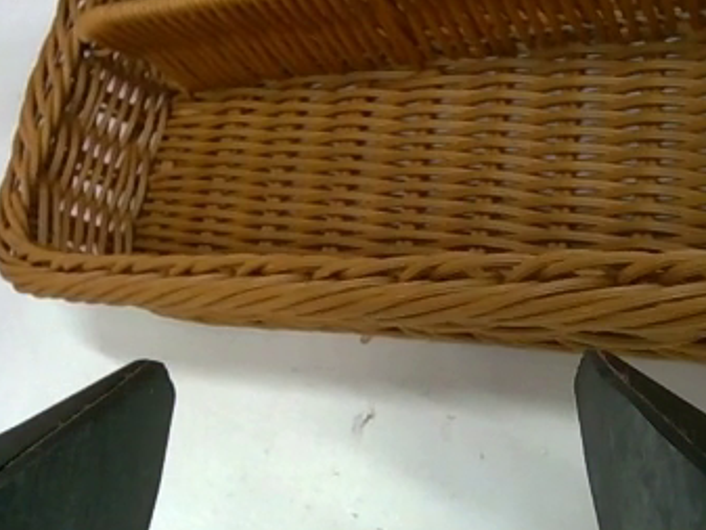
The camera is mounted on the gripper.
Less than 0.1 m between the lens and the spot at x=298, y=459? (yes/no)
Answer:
No.
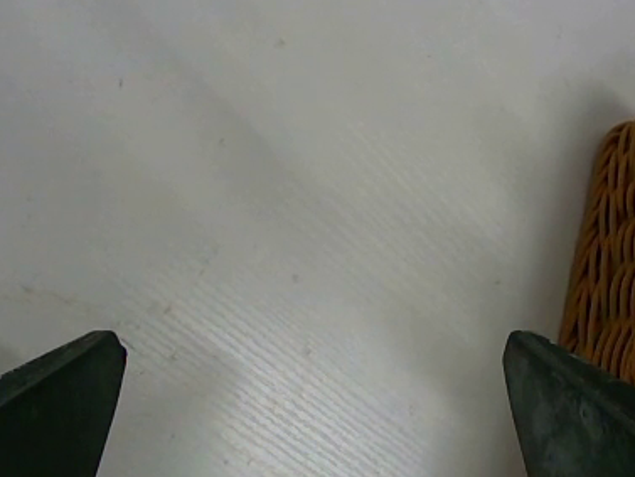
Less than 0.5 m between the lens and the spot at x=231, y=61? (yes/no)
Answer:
Yes.
